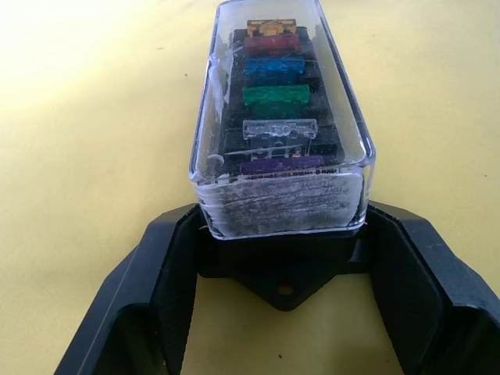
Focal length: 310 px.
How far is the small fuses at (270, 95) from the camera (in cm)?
9.5
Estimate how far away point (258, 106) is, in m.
0.093
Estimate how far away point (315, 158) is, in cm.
6.9
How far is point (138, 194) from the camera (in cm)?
12.2
